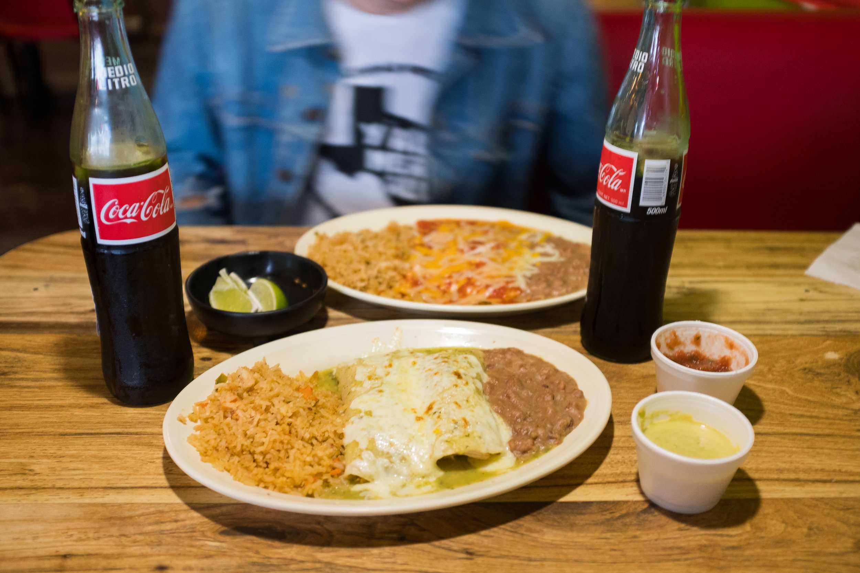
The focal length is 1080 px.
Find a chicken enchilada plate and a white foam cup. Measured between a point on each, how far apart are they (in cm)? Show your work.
Chicken enchilada plate: pixel (387, 417), depth ≈ 71.7 cm
White foam cup: pixel (685, 470), depth ≈ 65.8 cm
Gap across the image ≈ 18.6 cm
Depth gap = 71.7 − 65.8 = 5.9 cm
Straight-line distance = √(gap across the image² + depth gap²) = √(18.6² + 5.9²) = 19.5 cm
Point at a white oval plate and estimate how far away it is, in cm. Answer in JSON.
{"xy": [387, 340], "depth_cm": 83.0}
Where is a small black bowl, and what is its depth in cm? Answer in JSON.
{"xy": [266, 266], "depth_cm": 92.6}
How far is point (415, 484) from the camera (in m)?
0.689
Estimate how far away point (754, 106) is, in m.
1.334
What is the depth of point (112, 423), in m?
0.762
